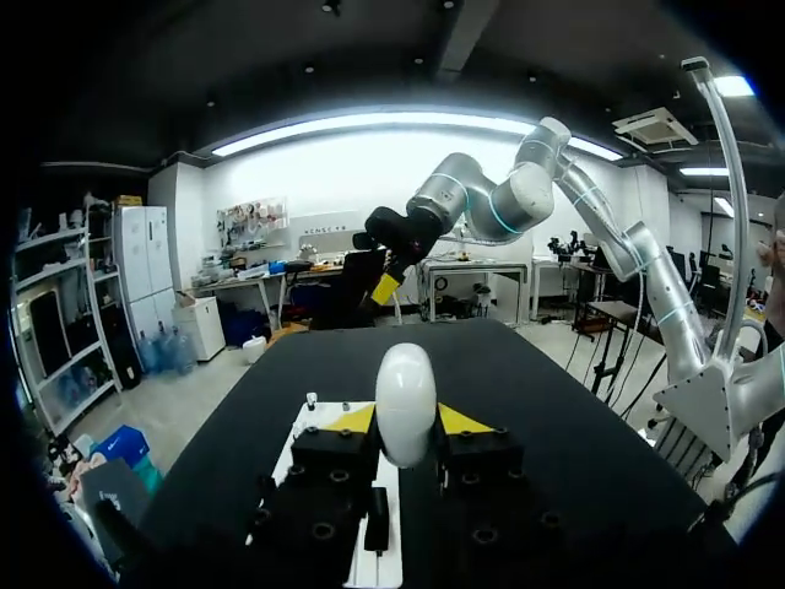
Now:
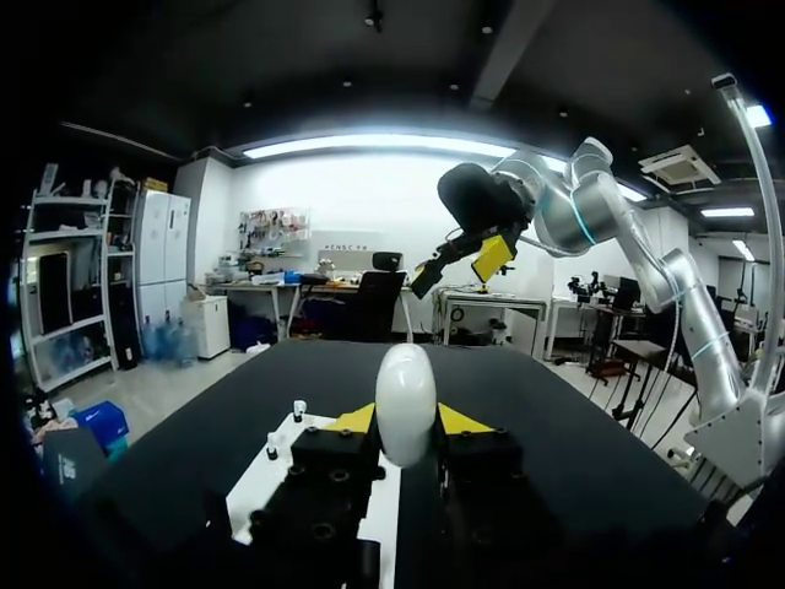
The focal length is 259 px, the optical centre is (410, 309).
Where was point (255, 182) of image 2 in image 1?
[228, 178]
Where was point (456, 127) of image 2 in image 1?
[424, 100]
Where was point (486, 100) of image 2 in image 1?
[452, 71]
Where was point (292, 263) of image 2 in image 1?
[275, 252]
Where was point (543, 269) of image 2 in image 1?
hidden
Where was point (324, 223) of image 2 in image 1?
[301, 209]
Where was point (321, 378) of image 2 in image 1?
[323, 368]
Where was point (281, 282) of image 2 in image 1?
[266, 274]
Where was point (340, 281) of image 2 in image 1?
[324, 264]
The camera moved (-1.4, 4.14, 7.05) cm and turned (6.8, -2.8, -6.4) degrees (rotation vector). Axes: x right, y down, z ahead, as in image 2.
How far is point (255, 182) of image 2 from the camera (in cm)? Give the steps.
In image 1: (228, 178)
Lens distortion: too large to triangulate
Depth by eye ≈ 289.2 cm
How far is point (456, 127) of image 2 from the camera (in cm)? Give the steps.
In image 1: (424, 100)
Lens distortion: too large to triangulate
Depth by eye ≈ 237.9 cm
